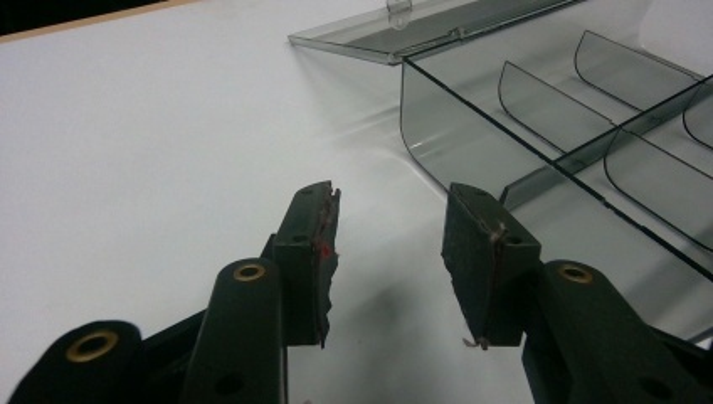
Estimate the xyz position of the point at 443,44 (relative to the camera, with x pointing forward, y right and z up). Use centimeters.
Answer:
(14.7, 3.5, 6.4)

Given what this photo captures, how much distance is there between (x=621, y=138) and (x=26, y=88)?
12.35 inches

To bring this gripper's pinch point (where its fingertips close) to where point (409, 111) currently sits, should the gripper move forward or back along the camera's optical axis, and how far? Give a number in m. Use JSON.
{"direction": "forward", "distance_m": 0.040}

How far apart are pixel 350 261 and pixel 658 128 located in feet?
0.52

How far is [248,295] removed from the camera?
63mm

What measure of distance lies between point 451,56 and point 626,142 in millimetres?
76

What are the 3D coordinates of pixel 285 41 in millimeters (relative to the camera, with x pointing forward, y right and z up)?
(248, -49, 110)

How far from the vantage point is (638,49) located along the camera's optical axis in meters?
0.23

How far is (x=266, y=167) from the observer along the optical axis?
6.64 inches

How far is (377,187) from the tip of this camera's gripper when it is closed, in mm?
48

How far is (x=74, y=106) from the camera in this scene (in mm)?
204

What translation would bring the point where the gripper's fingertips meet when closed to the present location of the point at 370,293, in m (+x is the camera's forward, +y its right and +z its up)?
(0.015, -0.005, -0.030)

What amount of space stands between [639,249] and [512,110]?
0.11 m

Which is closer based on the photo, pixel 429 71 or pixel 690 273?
pixel 690 273

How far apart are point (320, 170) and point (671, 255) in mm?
125

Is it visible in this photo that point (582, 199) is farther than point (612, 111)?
No

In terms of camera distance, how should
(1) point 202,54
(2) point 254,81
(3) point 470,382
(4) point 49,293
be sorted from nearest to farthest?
(3) point 470,382, (4) point 49,293, (2) point 254,81, (1) point 202,54

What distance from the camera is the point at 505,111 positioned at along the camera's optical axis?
7.34 inches

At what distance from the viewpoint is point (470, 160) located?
0.13 metres

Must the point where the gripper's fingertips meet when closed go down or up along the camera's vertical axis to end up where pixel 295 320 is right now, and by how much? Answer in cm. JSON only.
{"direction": "down", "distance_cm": 2.3}

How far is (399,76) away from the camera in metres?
0.21

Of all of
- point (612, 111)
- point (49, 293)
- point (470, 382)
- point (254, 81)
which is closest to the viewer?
point (470, 382)

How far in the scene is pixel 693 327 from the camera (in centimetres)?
8.5

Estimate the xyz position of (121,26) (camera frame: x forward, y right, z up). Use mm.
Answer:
(270, -175, 132)

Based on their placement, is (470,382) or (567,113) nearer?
(470,382)

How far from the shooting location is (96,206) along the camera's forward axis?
0.16 m

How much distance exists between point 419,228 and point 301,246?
8.1cm
